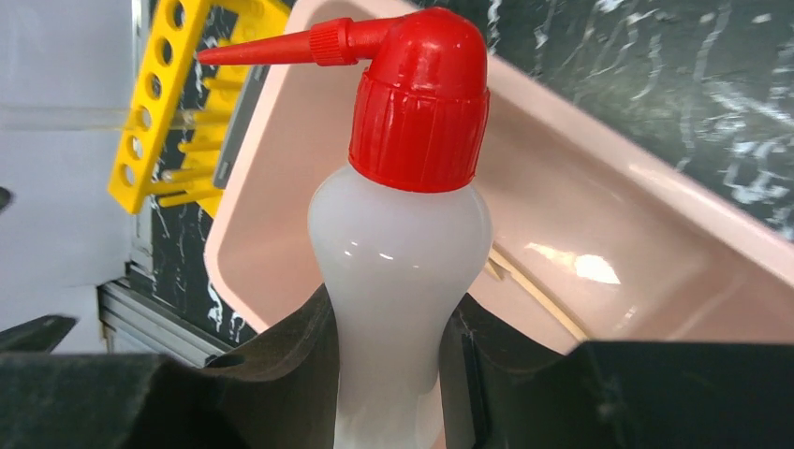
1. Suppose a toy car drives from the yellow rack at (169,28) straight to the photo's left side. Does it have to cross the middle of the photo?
No.
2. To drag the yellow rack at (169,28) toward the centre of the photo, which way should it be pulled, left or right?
Right.
